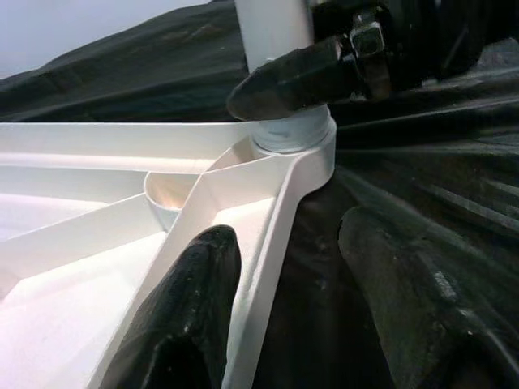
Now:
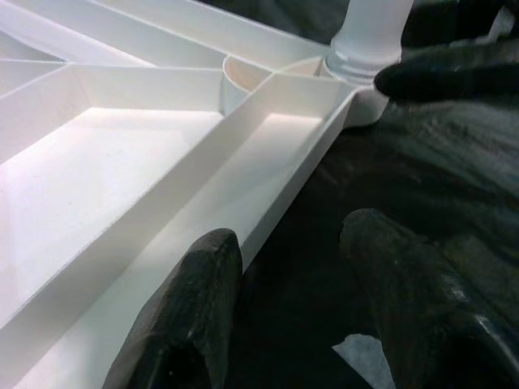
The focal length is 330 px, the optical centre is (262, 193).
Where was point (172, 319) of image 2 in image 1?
on the gripper
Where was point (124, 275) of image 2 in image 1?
out of view
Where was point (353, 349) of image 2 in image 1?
out of view
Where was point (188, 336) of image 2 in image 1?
on the gripper
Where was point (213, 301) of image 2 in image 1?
on the gripper
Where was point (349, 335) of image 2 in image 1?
out of view
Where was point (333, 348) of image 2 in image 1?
out of view
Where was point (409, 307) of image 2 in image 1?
on the gripper
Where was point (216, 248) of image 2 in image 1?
on the gripper
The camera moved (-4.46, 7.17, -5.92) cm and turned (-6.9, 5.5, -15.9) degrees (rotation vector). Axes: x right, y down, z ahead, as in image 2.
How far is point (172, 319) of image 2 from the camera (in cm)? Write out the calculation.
Match in image 1: it moves with the camera, so can't triangulate
Estimated depth ≈ 6.0 cm
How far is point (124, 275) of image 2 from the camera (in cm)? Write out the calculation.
Match in image 1: out of view, so can't triangulate
Estimated depth ≈ 12.7 cm
